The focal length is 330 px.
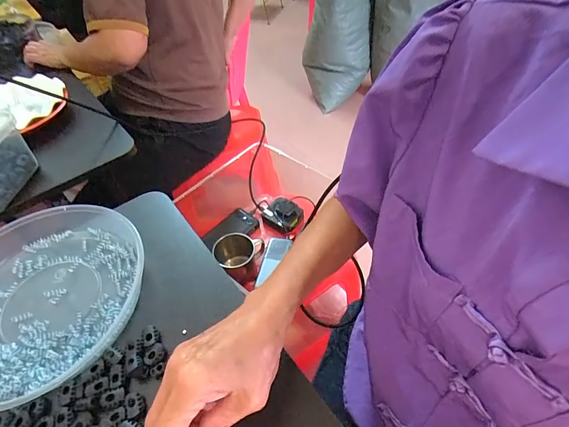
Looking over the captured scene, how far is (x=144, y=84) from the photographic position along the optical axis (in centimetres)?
80.6

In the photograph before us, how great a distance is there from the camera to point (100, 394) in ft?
1.026

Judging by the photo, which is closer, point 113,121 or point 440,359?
point 440,359

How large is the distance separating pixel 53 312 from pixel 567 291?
0.456 m

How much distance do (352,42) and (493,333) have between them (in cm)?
190.7

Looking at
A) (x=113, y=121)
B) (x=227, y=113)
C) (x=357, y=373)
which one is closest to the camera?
(x=357, y=373)

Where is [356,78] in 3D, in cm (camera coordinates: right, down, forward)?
(41.4, -77.4, 191.5)

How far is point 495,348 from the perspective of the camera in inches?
8.64

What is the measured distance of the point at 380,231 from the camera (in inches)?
12.65

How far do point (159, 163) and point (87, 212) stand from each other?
47.7 centimetres

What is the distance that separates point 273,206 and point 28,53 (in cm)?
66.7

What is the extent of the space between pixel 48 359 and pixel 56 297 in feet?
0.254

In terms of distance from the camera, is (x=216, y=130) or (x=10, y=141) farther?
(x=216, y=130)

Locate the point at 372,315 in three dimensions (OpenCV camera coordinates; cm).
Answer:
(9.8, 11.3, 37.1)

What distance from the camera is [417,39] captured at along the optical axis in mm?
227

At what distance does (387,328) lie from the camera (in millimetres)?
363

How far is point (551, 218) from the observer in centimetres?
17.5

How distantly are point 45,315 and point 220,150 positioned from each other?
667mm

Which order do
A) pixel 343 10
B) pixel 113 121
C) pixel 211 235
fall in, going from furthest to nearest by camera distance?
pixel 343 10
pixel 211 235
pixel 113 121

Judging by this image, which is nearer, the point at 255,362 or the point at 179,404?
the point at 179,404

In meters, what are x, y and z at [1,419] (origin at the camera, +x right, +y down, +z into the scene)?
(-0.250, 0.183, 0.296)

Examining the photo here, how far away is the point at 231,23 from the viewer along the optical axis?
109.1 cm

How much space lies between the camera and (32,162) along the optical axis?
0.539m
